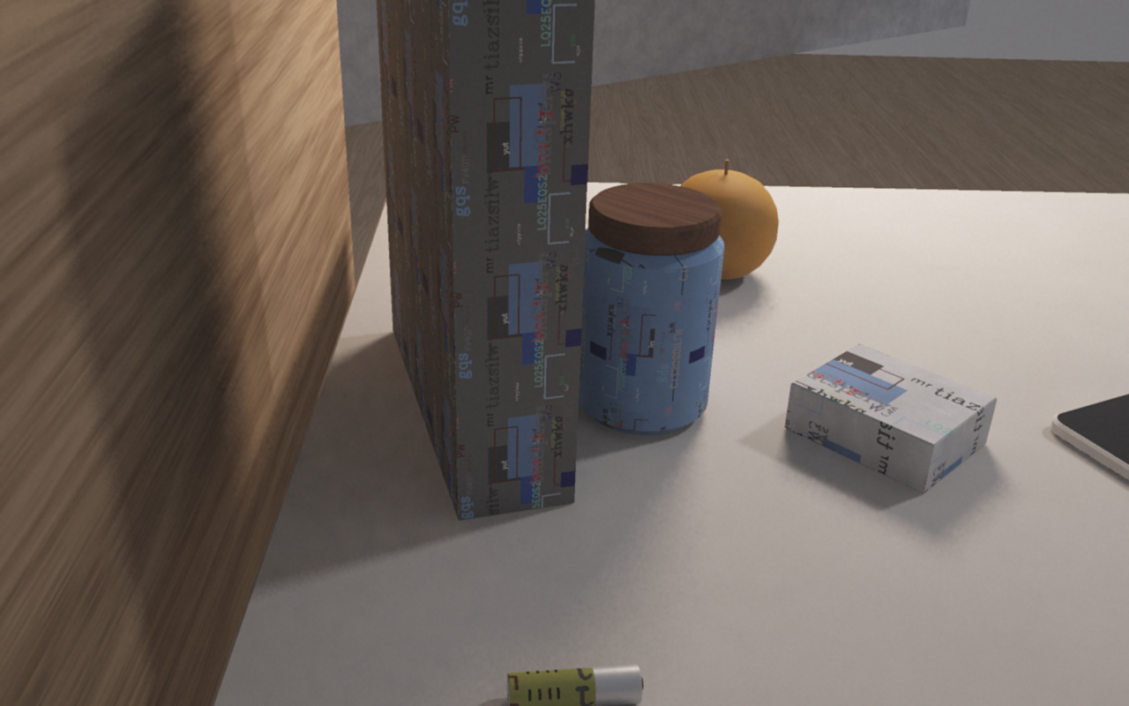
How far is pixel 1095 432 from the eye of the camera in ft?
1.935

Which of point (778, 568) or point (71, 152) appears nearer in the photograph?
point (71, 152)

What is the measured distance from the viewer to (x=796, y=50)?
5.048 metres

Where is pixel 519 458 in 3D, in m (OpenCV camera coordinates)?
(-0.021, 0.049, 0.512)

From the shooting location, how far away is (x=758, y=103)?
4283mm

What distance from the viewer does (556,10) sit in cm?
42.0

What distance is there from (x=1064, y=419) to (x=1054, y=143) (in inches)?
146.76

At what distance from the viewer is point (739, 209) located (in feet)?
2.376

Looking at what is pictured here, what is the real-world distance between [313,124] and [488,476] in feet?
1.264

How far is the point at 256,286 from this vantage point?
634mm

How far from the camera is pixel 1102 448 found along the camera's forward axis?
0.576 metres

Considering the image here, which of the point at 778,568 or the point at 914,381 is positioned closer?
the point at 778,568

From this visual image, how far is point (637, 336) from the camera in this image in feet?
1.826

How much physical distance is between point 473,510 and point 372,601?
0.070 meters

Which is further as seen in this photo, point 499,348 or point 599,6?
point 599,6

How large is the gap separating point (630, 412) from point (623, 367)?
2.6cm

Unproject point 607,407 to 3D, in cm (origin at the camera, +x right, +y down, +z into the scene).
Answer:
(2.3, 2.9, 58.3)
